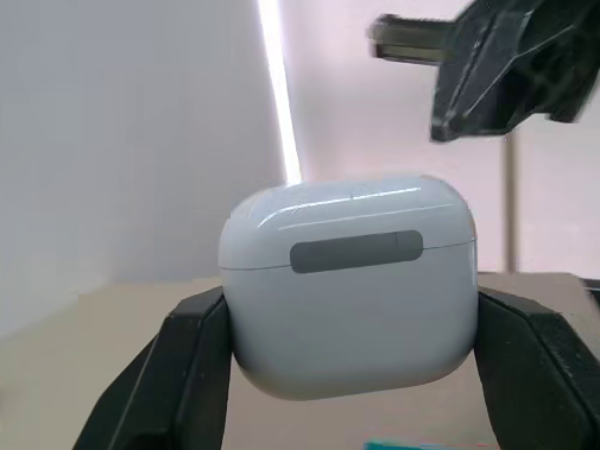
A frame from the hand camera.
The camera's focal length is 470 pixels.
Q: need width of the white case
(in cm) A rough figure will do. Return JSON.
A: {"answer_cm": 5}
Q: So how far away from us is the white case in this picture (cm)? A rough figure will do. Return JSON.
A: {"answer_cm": 9}
